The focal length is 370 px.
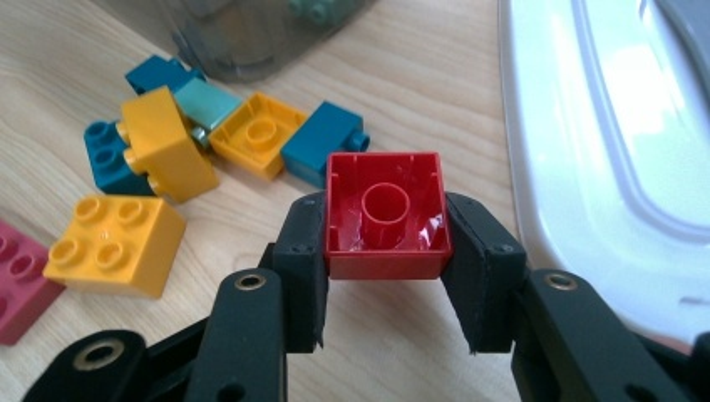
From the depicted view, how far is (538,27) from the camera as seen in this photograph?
7.04 inches

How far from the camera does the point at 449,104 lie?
0.169 metres

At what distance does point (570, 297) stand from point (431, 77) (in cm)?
13.9

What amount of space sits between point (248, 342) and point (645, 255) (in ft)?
0.424

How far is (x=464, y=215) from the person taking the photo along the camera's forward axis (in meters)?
0.086

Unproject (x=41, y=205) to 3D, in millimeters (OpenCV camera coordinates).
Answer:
(-135, 2, 156)

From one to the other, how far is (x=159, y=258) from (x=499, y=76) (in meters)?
0.170

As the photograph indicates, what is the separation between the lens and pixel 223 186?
6.06 inches

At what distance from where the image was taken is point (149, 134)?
0.129 metres

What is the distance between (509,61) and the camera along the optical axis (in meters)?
0.172

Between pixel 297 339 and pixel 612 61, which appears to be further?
pixel 612 61

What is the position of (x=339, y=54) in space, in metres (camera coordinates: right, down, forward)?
(-0.008, -0.078, 0.194)

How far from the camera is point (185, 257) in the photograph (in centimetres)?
13.8

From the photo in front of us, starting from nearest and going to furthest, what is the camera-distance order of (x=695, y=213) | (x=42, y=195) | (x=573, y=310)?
(x=573, y=310) → (x=695, y=213) → (x=42, y=195)

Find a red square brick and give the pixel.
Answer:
(385, 220)

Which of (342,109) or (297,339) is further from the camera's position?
(342,109)

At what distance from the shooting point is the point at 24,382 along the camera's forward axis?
0.119 meters

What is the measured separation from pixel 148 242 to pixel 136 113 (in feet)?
0.165
